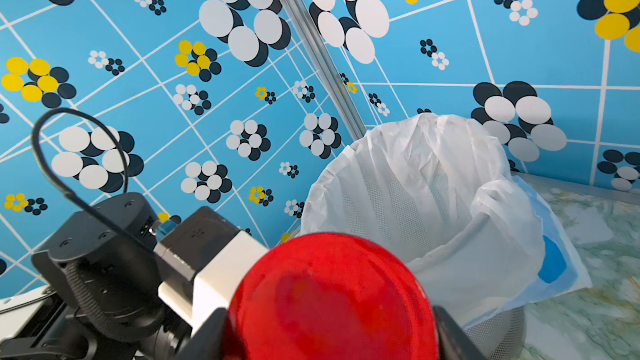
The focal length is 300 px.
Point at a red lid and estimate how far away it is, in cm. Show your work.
Location: (331, 359)
Edges: (225, 330), (435, 330)
Span in pixels = 435 − 225 = 210 px
Real span ≈ 5.7 cm
Distance = focal length × real span / span in pixels = 300 × 5.7 / 210 = 8.1 cm
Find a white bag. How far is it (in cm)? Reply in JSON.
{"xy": [418, 189], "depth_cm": 46.3}
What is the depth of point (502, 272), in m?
0.238
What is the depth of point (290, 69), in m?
0.804
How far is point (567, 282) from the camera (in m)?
0.217
